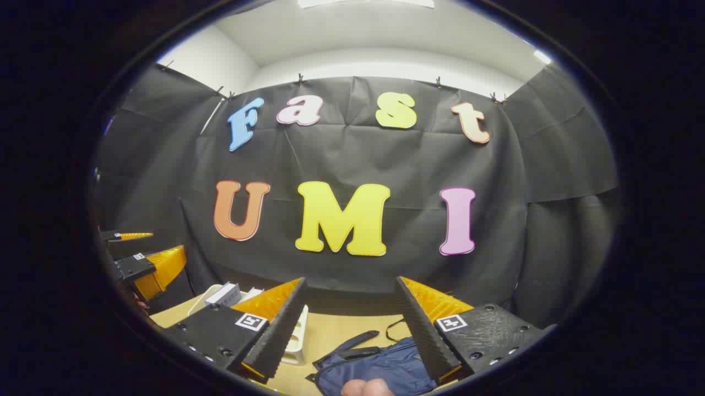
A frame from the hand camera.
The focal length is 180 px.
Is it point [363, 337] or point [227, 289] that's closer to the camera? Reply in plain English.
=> Point [227, 289] is the nearer one.
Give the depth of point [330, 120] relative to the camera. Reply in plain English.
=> The camera is 74.3 cm from point [330, 120].
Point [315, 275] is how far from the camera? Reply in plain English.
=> I'd estimate 66.8 cm.
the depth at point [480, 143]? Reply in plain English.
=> Approximately 64.9 cm.
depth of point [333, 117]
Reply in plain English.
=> Somewhere near 74.5 cm.
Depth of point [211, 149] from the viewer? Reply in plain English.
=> Depth: 79.4 cm.
